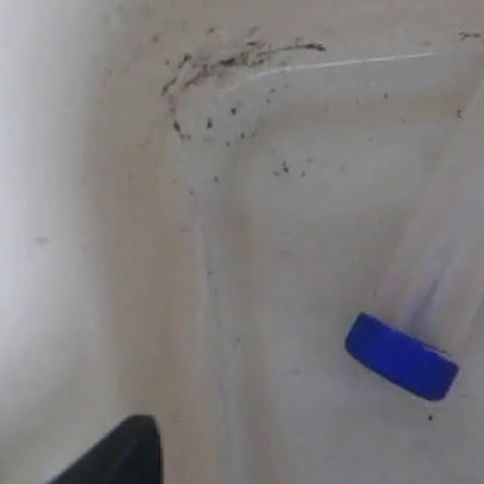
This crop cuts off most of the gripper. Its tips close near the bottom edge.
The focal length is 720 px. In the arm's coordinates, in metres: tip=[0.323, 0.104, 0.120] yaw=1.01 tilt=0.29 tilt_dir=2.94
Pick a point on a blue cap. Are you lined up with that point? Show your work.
Blue cap: pixel (405, 361)
Where the gripper would land: (369, 364)
Error right in the picture: about 0.010 m
Error up in the picture: about 0.001 m
Picture right, in the arm's axes = (cos(yaw), sin(yaw)) = (cos(1.01), sin(1.01)) = (0.532, 0.847)
Picture up, in the arm's axes = (-sin(yaw), cos(yaw)) = (-0.847, 0.532)
Move = error right * picture right + error up * picture up = 0.010 * (0.532, 0.847) + 0.001 * (-0.847, 0.532) = (0.004, 0.009) m
Target = tip + move = (0.323, 0.104) + (0.004, 0.009) = (0.327, 0.113) m
Distance to move = sqrt(0.004^2 + 0.009^2) = 0.010 m
Lined up (within 0.02 m)? 0.010 < 0.02, so yes
